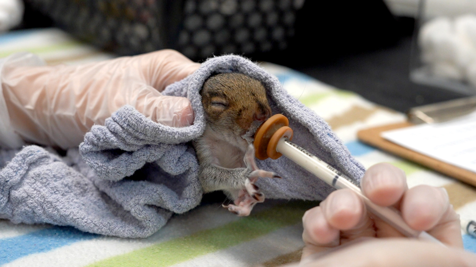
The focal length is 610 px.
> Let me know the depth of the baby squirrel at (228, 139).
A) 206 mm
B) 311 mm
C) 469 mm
B
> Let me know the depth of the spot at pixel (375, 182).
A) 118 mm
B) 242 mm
B
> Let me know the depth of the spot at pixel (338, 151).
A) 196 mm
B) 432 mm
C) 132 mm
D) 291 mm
D
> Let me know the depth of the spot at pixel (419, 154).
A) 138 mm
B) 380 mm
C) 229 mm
B
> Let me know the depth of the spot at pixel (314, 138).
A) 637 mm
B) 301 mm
B
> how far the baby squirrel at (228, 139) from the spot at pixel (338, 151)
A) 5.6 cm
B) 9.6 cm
A
